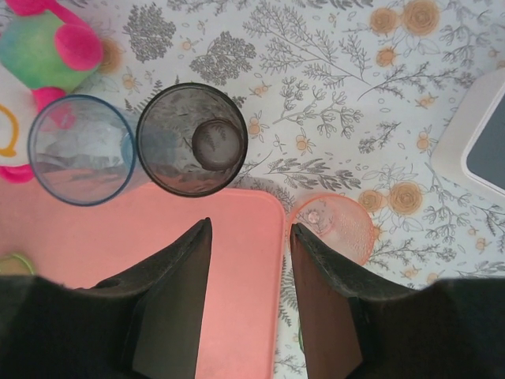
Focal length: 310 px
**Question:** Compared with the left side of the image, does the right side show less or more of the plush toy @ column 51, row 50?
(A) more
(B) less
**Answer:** (B) less

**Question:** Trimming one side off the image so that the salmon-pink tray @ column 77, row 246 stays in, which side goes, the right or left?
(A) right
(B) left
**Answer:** (A) right

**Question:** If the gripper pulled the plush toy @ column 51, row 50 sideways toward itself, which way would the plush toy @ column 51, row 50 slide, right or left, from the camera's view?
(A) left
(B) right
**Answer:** (B) right

